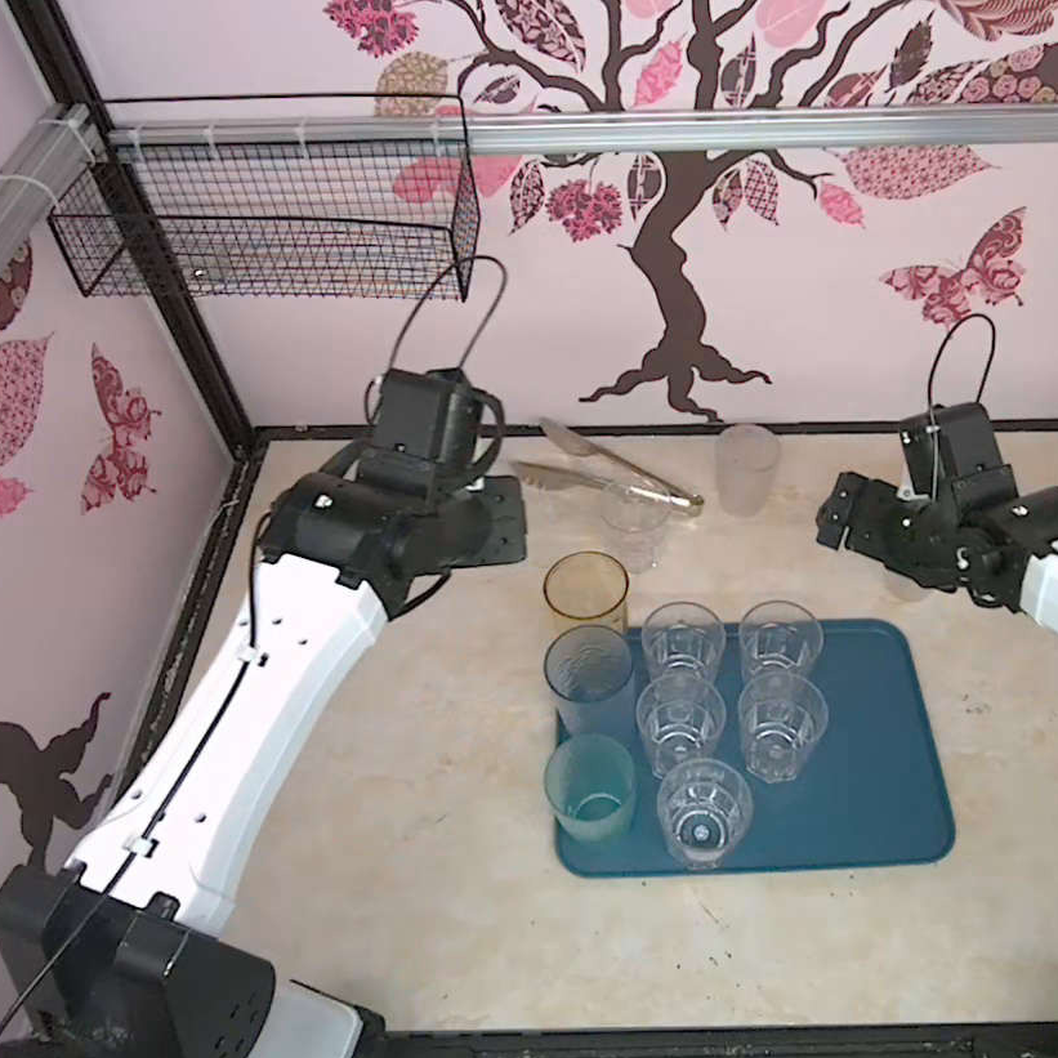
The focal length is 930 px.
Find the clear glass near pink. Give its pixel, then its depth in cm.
(681, 639), 97.8 cm
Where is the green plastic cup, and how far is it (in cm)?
(589, 777), 86.6 cm
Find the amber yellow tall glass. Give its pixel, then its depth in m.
(581, 585), 0.917 m
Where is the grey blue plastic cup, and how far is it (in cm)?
(588, 668), 92.0 cm
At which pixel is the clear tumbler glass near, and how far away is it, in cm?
(776, 714), 94.9 cm
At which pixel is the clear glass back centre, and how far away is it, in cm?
(635, 523), 112.4 cm
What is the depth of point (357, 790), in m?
0.93
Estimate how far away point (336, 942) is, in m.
0.83
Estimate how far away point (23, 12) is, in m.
0.82
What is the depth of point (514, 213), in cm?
103.9
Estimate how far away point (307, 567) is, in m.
0.49
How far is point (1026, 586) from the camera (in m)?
0.61
